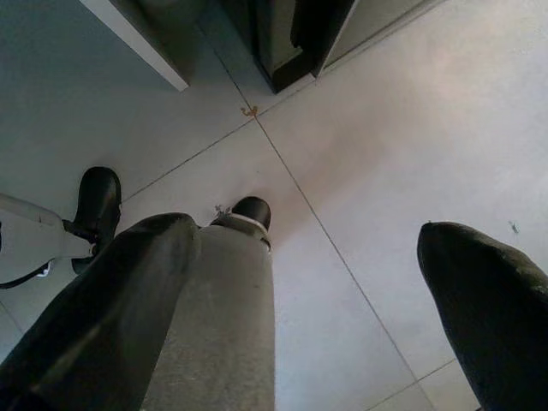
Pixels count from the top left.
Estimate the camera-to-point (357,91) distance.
59.3 cm
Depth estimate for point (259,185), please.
60.5 cm
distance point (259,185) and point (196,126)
14.7 cm
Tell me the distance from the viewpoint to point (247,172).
60.2 cm
